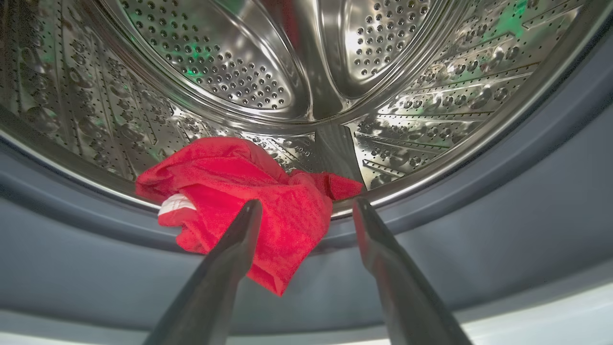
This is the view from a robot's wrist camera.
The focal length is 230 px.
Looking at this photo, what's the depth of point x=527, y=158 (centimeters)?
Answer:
Depth: 11.0 cm.
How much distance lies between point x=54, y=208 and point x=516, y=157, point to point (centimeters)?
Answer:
I get 26.7 cm.
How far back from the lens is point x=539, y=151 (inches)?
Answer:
About 4.2 in from the camera.
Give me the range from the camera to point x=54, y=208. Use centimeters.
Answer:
It's 14.0 cm away.
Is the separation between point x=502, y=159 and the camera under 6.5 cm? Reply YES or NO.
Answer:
NO
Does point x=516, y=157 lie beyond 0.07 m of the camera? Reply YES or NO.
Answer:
YES
